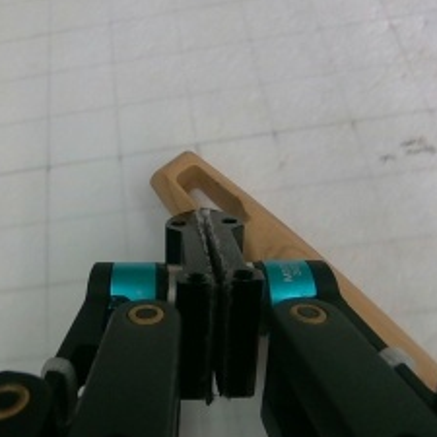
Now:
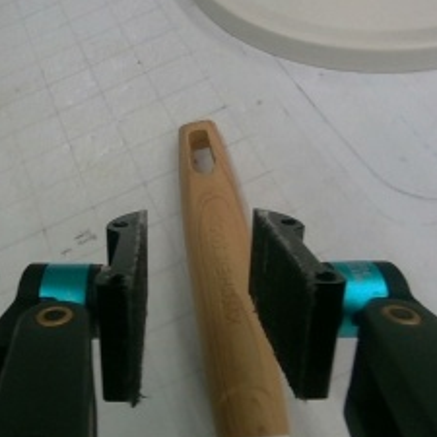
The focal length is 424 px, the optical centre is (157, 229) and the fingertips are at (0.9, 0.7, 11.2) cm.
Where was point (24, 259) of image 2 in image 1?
[321, 152]
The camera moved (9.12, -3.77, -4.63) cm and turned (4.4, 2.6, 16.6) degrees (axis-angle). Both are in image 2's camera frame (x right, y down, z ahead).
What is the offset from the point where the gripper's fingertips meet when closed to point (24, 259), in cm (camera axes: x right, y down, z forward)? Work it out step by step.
Same point in image 1: (321, 152)
Lens distortion: small
With the camera's turn undone = (321, 152) rotated by (-4.4, -2.6, -16.6) degrees = (274, 146)
Shift in x = 274 − 24 = 250 px
Pixels from centre = 274 − 157 = 117 px
Depth = (focal length × move right − pixels from centre × move ahead) / shift = (424 × 9.12 − 117 × (-4.63)) / 250 = (3866.88 − (-541.71)) / 250 = 4408.59 / 250 = 17.6 cm
Right of the camera = (x − centre x) × depth / focal length = (24 − 157) × 17.6 / 424 = -5.5 cm
Down from the camera = (y − centre y) × depth / focal length = (259 − 229) × 17.6 / 424 = 1.2 cm
Offset = (right, down, depth) − fingertips = (-5.5, 1.2, 17.6) − (0.9, 0.7, 11.2) = (-6.4, 0.5, 6.4) cm
Between the fingers? no
